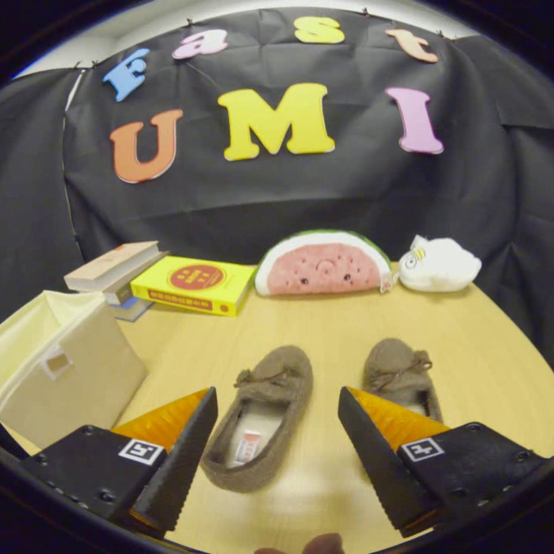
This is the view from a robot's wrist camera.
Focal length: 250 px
Q1. If the watermelon plush at pixel column 324, row 262 had been mistakenly moved to exactly where the white plush at pixel column 440, row 266 is, which way would it need to go back in the image, right or left?
A1. left

Q2. Reading the picture like a line of English text, which of the watermelon plush at pixel column 324, row 262 or the white plush at pixel column 440, row 266 would you reach first?
A2. the watermelon plush

